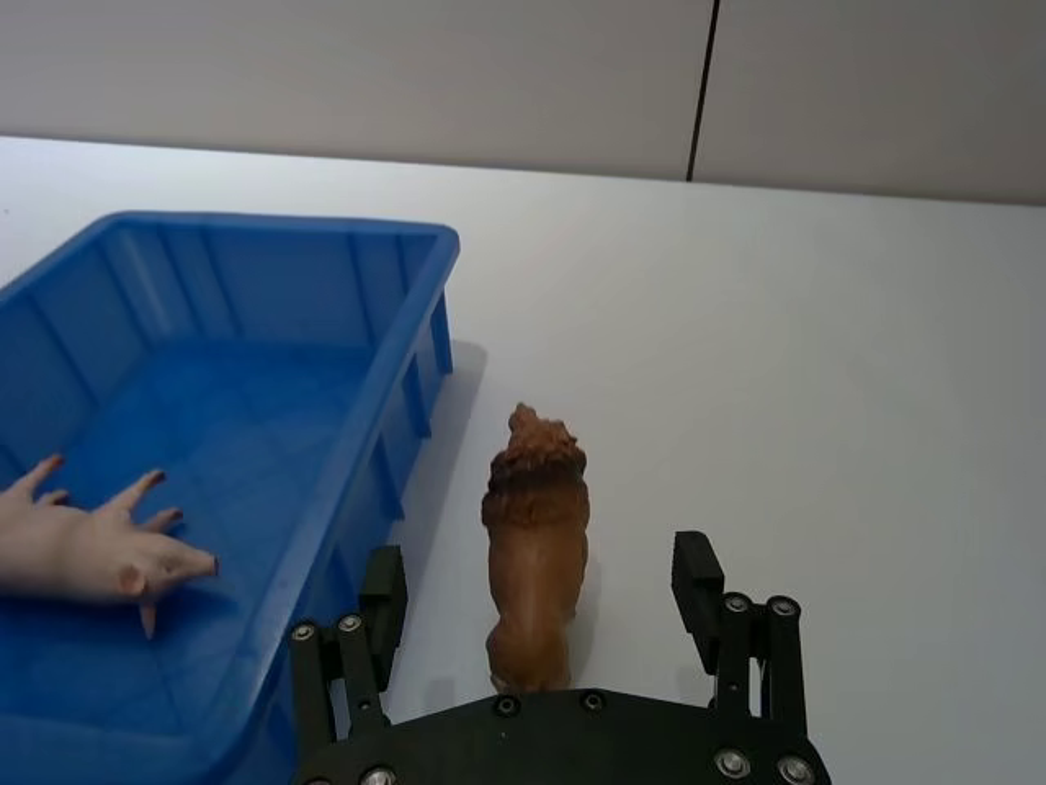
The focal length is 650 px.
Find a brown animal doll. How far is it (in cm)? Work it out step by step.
Position in the image: (535, 548)
Edges: (489, 547), (587, 547)
Apparent size = 587 - 489 = 98 px
Real size: about 3.0 cm
Distance = focal length * real size / apparent size = 650 * 3.0 / 98 = 19.9 cm
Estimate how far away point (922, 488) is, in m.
0.27
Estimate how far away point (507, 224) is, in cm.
45.4
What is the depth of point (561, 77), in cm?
48.2
